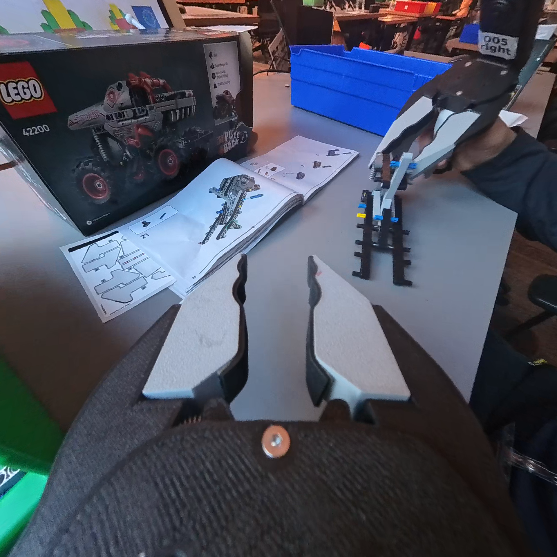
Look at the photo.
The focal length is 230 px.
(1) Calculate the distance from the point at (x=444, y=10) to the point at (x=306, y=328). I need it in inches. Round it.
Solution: 291
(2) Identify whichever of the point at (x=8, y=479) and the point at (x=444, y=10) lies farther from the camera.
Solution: point at (x=444, y=10)
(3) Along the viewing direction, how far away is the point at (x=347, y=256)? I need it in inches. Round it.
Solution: 10
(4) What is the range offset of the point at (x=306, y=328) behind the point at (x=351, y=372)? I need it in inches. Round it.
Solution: 5
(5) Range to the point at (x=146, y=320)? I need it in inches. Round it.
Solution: 8
